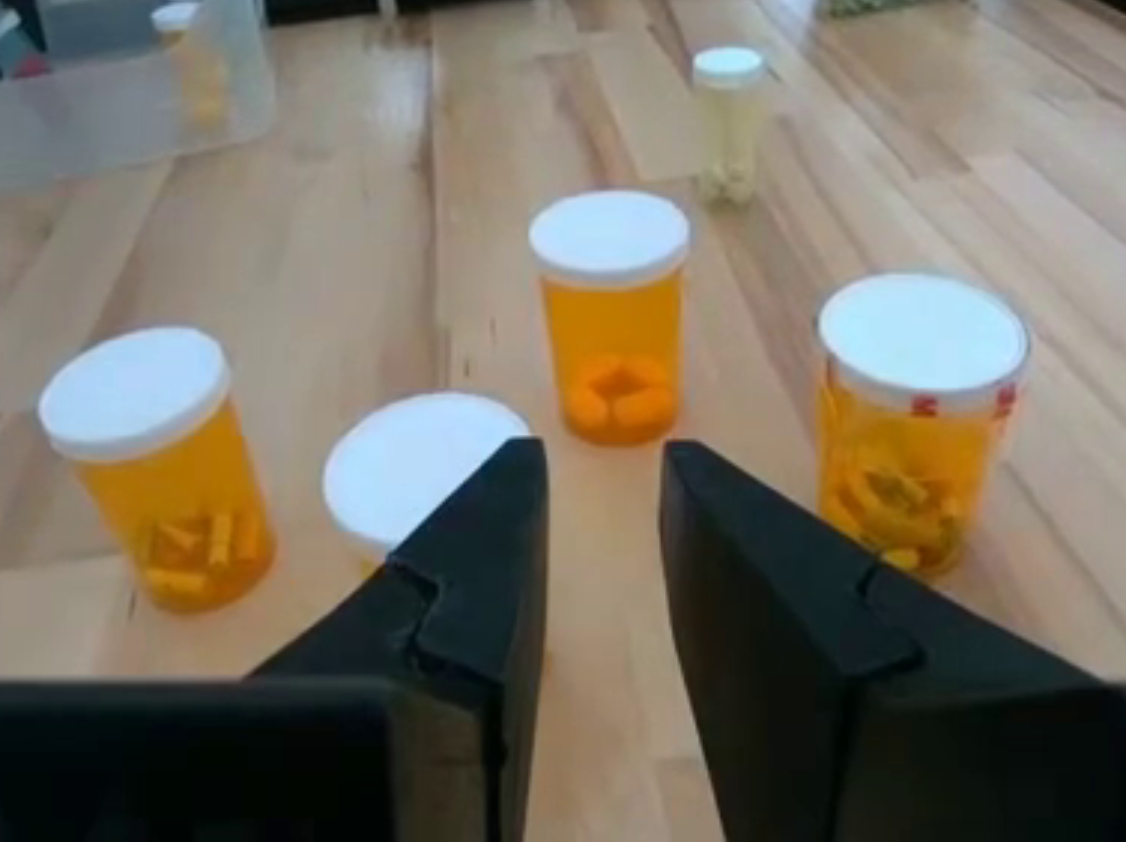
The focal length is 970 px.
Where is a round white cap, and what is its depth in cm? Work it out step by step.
Location: (425, 440)
Edge pixels: (336, 519), (480, 398)
Apparent size = √((480 − 336)² + (519 − 398)²) = 188 px
Real size ≈ 4.1 cm
Depth = focal length × real size / apparent size = 970 × 4.1 / 188 = 21.2 cm
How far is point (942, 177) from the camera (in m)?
0.419
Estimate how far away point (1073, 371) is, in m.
0.307
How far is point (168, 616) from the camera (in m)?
0.263
